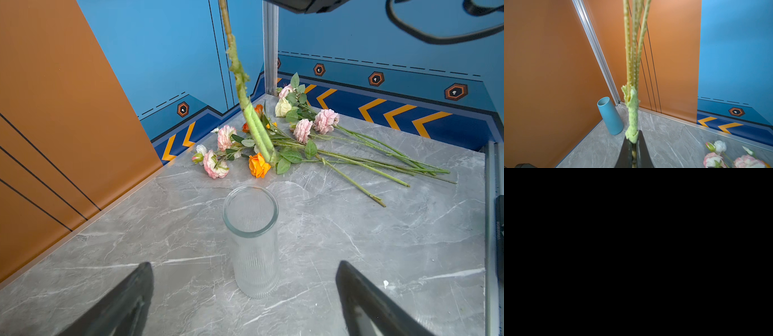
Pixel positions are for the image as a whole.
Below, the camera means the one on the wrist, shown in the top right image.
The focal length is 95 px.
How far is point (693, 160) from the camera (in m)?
0.380
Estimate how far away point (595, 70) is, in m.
0.704
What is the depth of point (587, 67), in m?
0.656
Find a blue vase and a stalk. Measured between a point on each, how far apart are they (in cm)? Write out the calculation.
Blue vase: pixel (610, 116), depth ≈ 51.5 cm
Stalk: pixel (633, 113), depth ≈ 7.2 cm
Gap in the image plane ≈ 20.5 cm
Depth gap = 51.5 - 7.2 = 44.3 cm
Total distance = √(gap in the image plane² + depth gap²) = √(20.5² + 44.3²) = 48.8 cm
